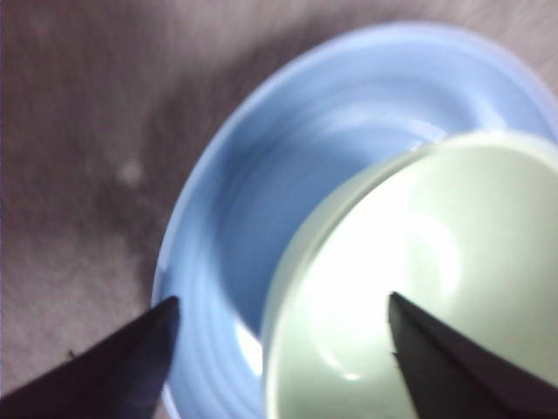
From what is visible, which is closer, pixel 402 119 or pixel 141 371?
pixel 141 371

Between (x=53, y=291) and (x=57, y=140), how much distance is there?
5.5 centimetres

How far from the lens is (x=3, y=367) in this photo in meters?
0.144

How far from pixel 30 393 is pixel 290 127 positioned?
0.116 metres

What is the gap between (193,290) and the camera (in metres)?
0.149

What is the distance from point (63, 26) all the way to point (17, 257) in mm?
82

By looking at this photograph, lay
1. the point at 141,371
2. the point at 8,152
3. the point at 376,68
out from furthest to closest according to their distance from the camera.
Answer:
1. the point at 376,68
2. the point at 8,152
3. the point at 141,371

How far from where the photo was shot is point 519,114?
0.186 meters

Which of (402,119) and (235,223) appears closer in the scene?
(235,223)

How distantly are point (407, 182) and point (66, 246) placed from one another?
0.131 m

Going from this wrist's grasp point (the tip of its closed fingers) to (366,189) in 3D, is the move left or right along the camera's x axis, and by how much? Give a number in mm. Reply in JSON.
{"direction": "right", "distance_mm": 23}

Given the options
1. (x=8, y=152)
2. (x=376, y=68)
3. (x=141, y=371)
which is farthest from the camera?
(x=376, y=68)

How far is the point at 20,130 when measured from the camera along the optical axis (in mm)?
135

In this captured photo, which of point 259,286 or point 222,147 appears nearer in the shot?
point 222,147

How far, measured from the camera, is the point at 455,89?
0.567 ft

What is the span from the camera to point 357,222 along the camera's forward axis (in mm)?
163

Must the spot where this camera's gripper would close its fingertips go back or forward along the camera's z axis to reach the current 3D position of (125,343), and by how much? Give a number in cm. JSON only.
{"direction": "back", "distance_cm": 3.1}

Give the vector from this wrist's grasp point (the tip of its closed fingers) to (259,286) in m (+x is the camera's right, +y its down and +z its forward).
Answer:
(-0.012, 0.002, 0.042)

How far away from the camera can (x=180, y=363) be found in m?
0.152

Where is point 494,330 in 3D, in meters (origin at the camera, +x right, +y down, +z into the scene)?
(0.090, 0.052, 0.171)

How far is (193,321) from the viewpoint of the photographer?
0.501ft

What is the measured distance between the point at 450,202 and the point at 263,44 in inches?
3.82

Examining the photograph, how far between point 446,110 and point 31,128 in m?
0.165

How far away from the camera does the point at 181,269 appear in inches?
5.63

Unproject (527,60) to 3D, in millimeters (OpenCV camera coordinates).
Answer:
(121, -75, 199)

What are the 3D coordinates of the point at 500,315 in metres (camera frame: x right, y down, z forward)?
(0.092, 0.045, 0.171)

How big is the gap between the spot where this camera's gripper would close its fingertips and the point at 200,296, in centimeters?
4.5
